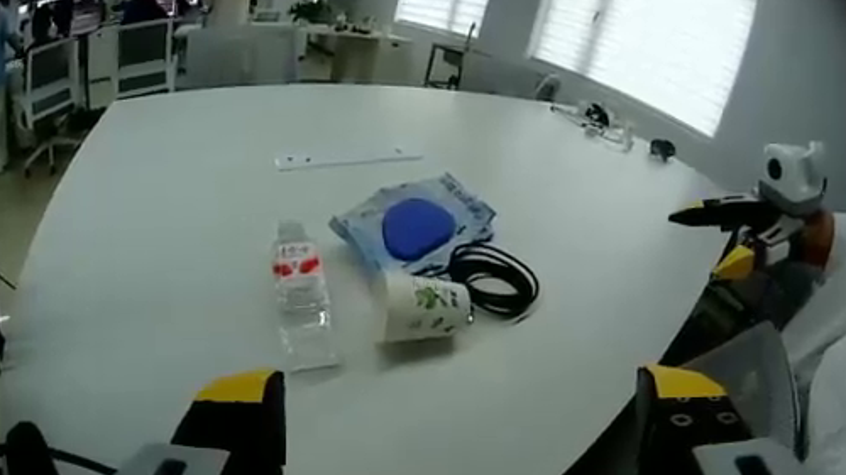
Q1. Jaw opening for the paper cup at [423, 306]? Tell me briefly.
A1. Approximately 2.2 inches.

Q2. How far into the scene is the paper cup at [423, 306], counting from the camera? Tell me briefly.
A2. Somewhere near 12.1 inches.

